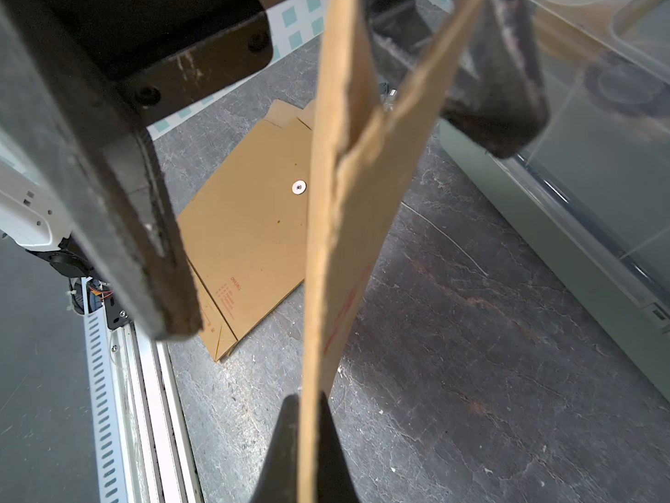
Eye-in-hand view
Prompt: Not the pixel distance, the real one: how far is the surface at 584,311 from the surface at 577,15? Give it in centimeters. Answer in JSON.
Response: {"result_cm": 28.2}

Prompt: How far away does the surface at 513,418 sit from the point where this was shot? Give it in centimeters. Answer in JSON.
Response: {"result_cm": 35.8}

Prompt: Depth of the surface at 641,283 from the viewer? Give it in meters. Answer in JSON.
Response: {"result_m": 0.284}

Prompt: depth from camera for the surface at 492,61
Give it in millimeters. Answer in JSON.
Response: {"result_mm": 75}

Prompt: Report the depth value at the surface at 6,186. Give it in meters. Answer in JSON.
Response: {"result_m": 0.292}

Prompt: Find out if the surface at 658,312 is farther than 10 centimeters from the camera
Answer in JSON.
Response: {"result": true}

